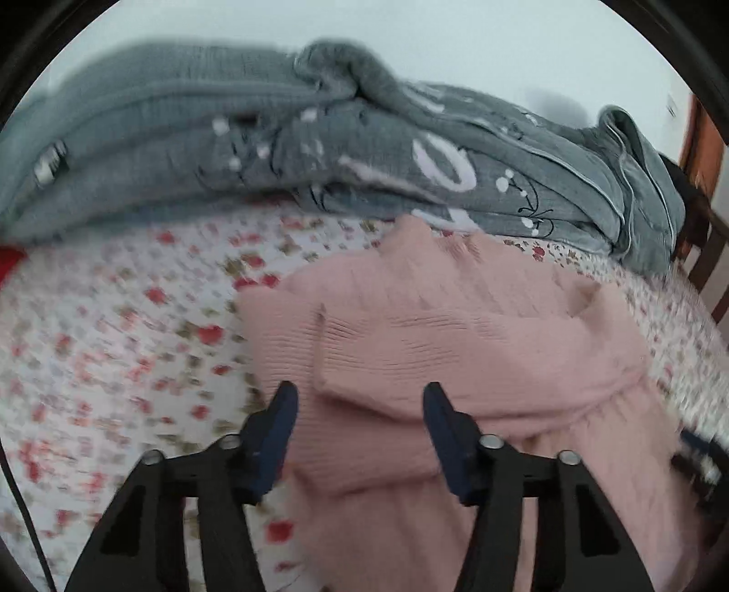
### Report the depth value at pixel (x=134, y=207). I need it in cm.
25.6

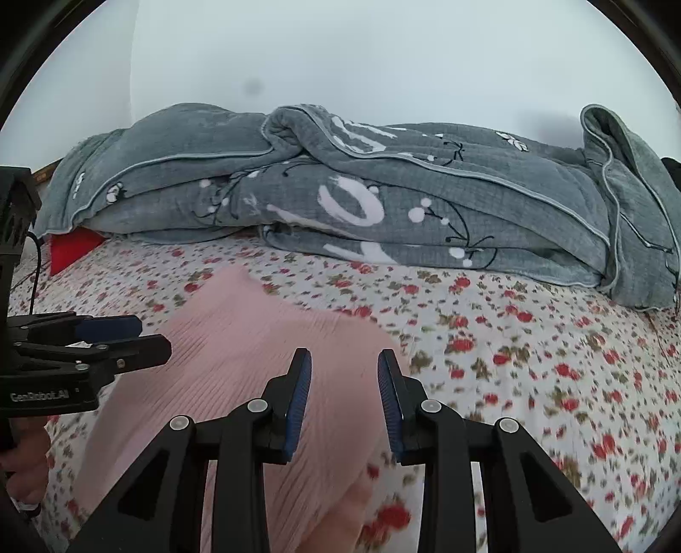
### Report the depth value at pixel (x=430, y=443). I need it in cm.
6.6

